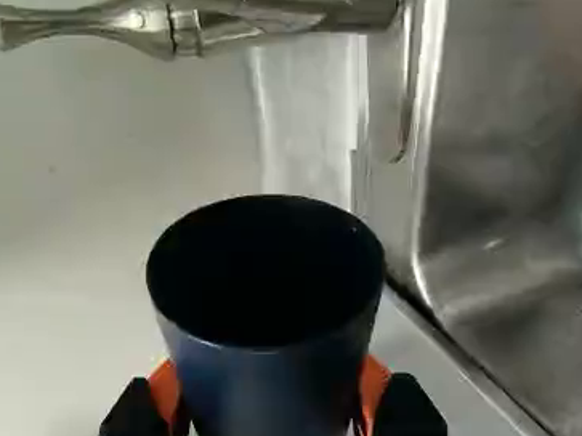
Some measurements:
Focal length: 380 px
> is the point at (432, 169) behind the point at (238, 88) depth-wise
no
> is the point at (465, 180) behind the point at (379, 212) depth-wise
no
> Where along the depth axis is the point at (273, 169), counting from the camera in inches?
17.1 inches
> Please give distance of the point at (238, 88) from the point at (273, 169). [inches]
3.4 inches
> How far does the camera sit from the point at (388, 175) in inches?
15.2 inches
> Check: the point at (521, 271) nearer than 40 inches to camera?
yes
